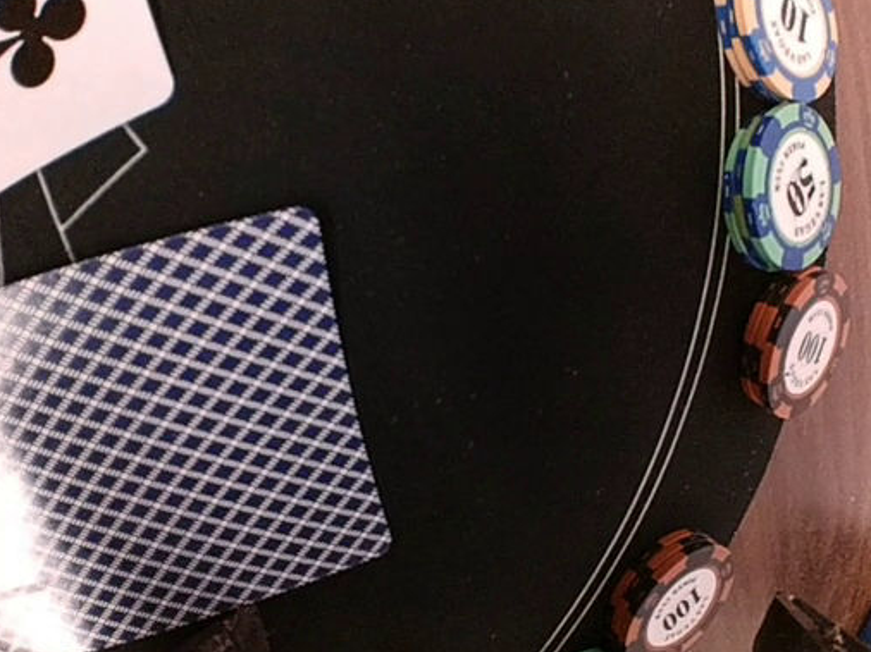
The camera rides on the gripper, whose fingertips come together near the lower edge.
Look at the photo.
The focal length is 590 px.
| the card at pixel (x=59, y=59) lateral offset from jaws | Left 6.2 centimetres |
